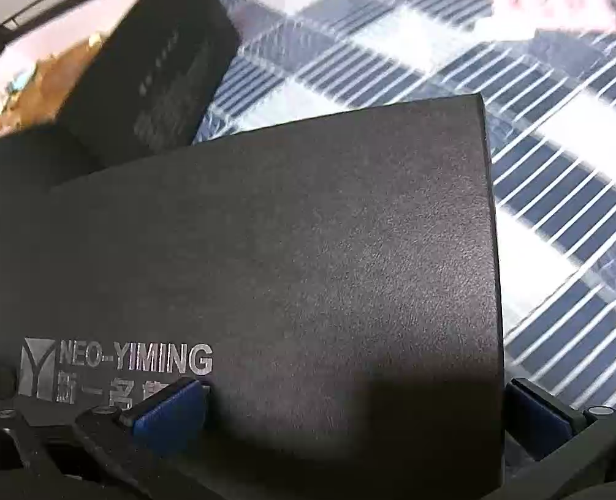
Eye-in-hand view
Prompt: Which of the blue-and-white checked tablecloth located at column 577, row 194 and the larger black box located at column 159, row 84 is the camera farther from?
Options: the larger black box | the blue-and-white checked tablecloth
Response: the larger black box

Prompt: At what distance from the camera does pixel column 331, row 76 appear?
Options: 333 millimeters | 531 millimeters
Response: 333 millimeters

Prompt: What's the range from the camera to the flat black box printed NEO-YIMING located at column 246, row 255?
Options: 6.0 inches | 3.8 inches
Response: 6.0 inches

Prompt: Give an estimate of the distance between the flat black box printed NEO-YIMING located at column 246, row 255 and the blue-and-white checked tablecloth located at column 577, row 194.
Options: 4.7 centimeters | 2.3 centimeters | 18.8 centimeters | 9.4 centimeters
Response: 18.8 centimeters

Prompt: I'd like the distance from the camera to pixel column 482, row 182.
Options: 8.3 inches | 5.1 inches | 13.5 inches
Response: 5.1 inches

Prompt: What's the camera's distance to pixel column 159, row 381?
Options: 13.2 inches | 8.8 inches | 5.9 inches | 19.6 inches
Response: 5.9 inches

